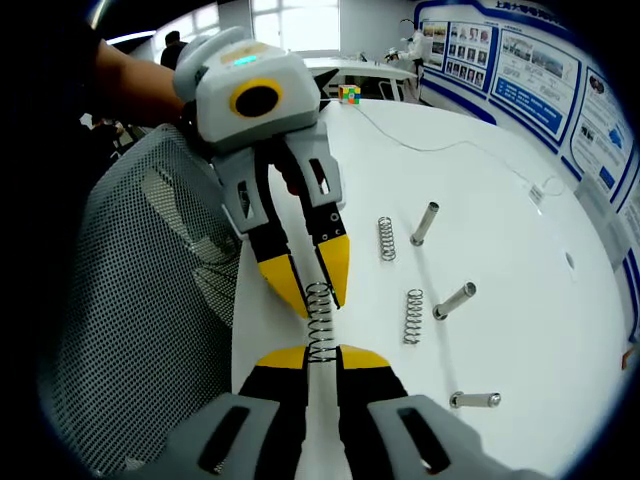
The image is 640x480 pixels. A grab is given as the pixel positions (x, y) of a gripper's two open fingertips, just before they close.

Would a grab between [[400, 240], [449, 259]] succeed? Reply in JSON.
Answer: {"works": false, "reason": "misses"}

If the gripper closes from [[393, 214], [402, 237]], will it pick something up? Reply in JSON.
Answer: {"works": false, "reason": "misses"}

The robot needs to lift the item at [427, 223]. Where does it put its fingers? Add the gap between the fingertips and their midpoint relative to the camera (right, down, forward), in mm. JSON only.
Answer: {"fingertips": [[419, 215], [430, 238]], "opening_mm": 32, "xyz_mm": [109, -22, 208]}

